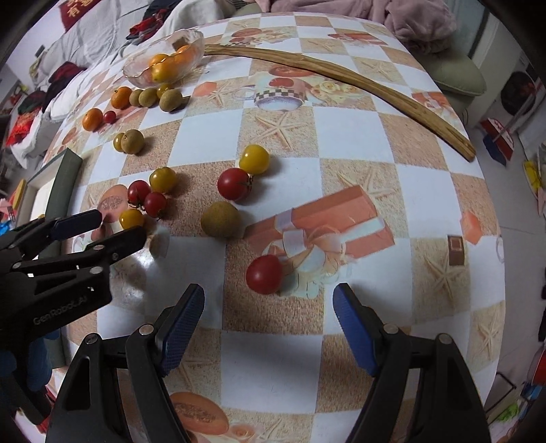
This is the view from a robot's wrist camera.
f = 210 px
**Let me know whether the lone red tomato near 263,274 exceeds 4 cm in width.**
No.

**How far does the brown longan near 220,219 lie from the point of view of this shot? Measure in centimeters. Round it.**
It's about 13 cm away.

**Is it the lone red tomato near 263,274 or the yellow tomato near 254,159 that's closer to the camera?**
It looks like the lone red tomato is nearer.

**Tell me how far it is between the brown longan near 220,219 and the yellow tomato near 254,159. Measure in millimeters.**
~48 mm

